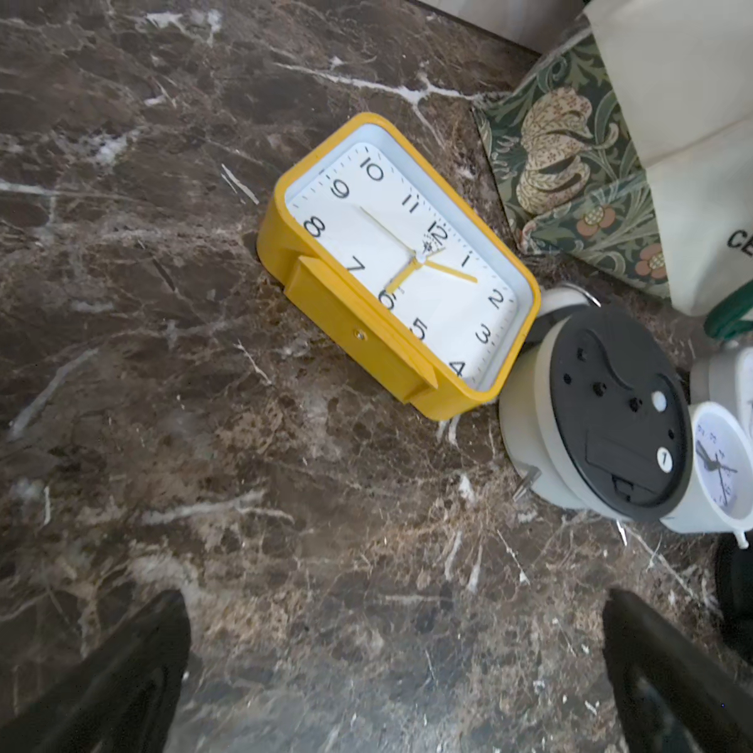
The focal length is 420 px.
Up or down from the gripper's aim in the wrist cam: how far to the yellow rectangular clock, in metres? Up 0.040 metres.
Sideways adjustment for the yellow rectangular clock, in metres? Left 0.007 metres.
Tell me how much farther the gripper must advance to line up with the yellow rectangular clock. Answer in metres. 0.166 metres.
